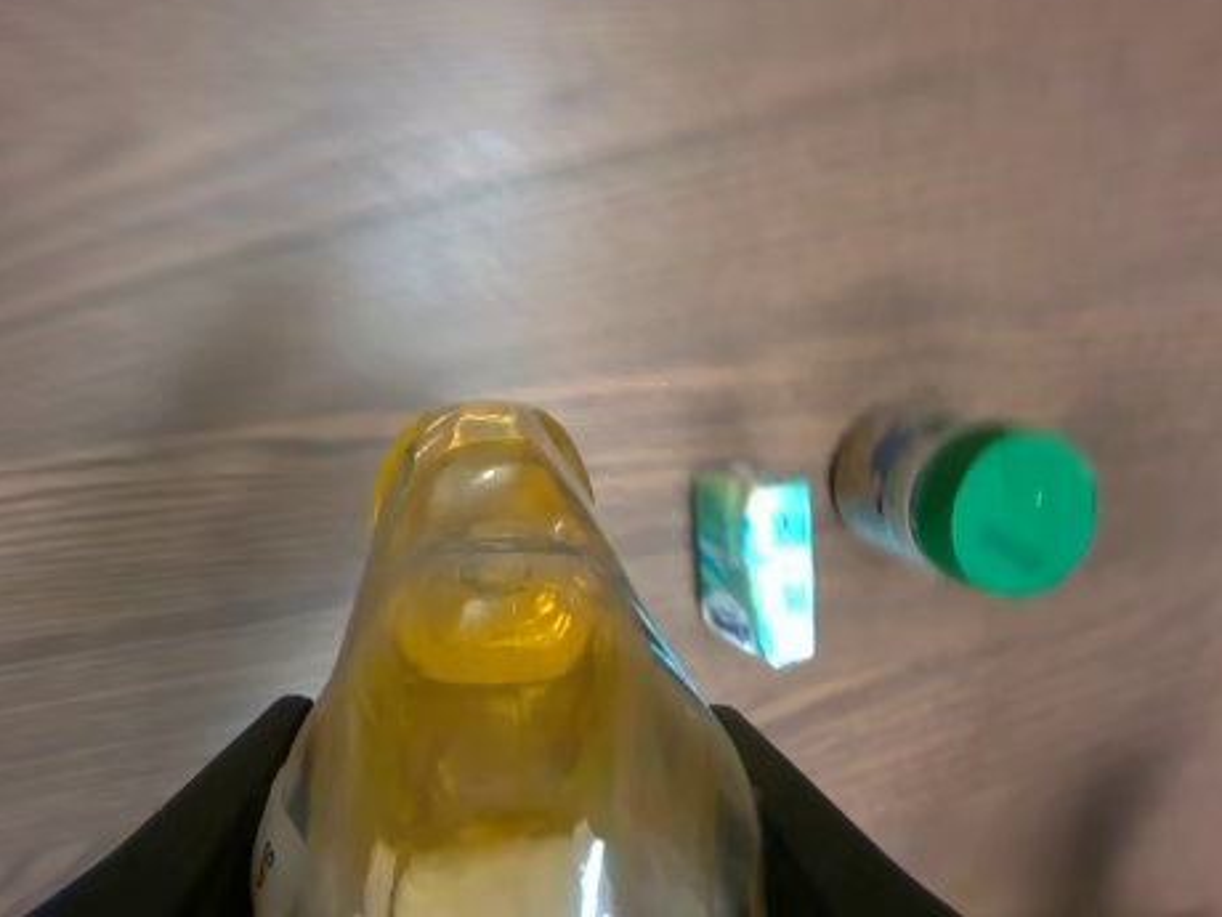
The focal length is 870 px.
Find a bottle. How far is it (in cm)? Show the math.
Location: (965, 493)
Edges: (948, 574), (979, 421)
Apparent size = sqrt((979 - 948)**2 + (574 - 421)**2) = 156 px
True size ~ 6.1 cm
Distance from the camera = focal length * true size / apparent size = 870 * 6.1 / 156 = 34.0 cm
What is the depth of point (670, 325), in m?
0.38
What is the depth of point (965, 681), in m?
0.44
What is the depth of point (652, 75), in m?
0.36
